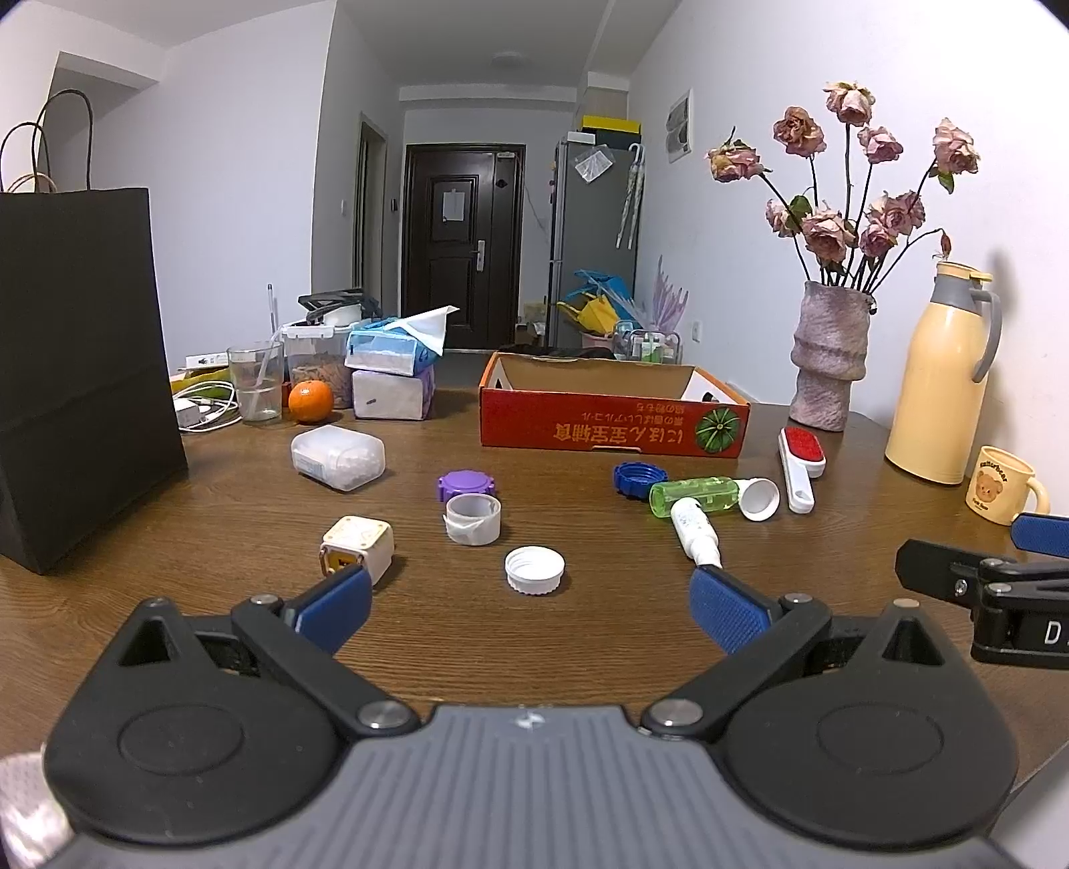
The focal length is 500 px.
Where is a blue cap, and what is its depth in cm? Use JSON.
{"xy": [633, 478], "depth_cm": 50.3}
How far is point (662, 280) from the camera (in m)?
2.54
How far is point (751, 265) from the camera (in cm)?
152.0
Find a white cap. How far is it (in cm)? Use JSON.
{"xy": [536, 568], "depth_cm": 34.1}
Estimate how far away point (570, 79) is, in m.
3.60
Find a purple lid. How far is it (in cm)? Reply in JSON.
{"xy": [454, 484], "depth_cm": 45.3}
